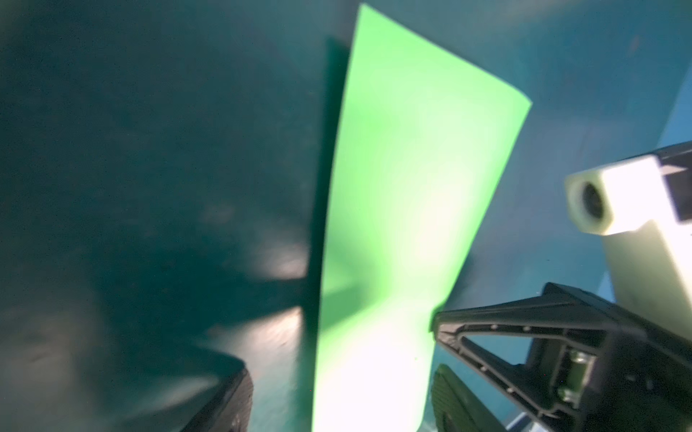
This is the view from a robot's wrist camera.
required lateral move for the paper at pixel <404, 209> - Right.
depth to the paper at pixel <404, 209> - 4.4 inches.
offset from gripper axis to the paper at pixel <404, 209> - Right: 1.2 inches; up: 1.7 inches.
